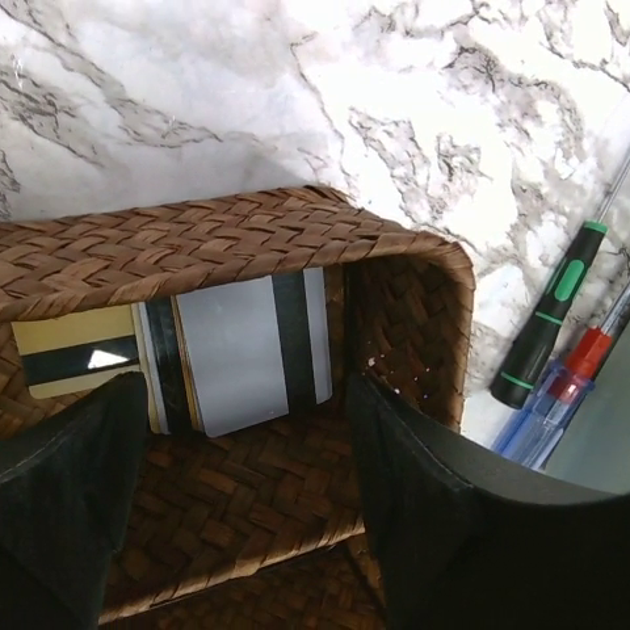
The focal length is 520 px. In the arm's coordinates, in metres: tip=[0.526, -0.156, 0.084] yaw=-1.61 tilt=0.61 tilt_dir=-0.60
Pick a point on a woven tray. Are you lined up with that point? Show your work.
Woven tray: pixel (229, 505)
Where the gripper would land if lowered straight down: (204, 326)
Error right in the picture ≈ -0.004 m
Error up in the picture ≈ -0.049 m
Picture right, in the arm's axes = (cos(yaw), sin(yaw)) = (cos(-1.61), sin(-1.61)) = (-0.039, -0.999)
Picture up, in the arm's axes = (-sin(yaw), cos(yaw)) = (0.999, -0.039)
Move = error right · picture right + error up · picture up = -0.004 · (-0.039, -0.999) + (-0.049) · (0.999, -0.039) = (-0.049, 0.006) m
Goal = tip + move = (0.526, -0.156) + (-0.049, 0.006) = (0.477, -0.150) m
Distance to move = √((-0.049)² + 0.006²) = 0.049 m
Lined up (within 0.02 m)? 0.049 ≥ 0.02, so no
